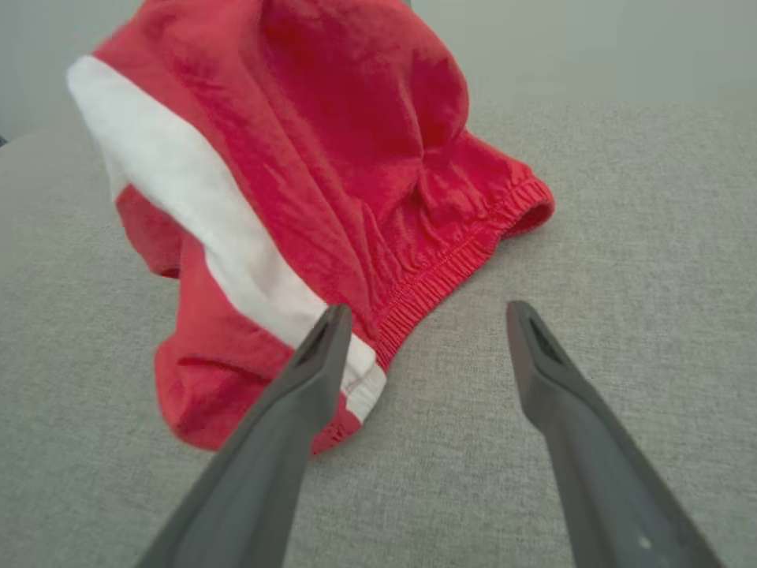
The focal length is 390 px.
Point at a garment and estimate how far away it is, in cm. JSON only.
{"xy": [311, 190], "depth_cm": 13.4}
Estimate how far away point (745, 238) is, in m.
0.19
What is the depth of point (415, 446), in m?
0.15
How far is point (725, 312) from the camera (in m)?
0.17
